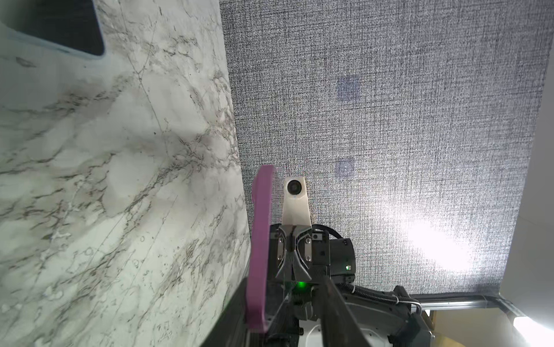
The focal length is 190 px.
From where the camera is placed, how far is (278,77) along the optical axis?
0.594m

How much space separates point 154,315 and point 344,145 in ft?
1.939

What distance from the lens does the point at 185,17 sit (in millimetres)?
323

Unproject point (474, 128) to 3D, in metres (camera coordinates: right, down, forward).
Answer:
(0.596, -0.147, 0.607)

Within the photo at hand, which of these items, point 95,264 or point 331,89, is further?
point 331,89

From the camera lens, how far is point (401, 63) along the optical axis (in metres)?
0.572

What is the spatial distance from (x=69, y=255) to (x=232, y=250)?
0.352 metres

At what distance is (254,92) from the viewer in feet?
1.987

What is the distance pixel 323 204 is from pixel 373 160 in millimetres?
214

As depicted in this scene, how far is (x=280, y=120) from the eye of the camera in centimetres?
62.2

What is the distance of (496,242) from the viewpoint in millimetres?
696

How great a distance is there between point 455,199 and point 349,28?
24.61 inches

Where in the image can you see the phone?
[259, 240]

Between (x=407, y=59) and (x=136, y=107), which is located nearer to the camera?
(x=136, y=107)

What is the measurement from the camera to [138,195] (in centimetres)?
20.6

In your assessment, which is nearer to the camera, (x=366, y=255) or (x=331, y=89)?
(x=331, y=89)

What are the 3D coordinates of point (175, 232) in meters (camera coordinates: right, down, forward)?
(-0.147, 0.069, 0.261)

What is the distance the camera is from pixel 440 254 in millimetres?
713
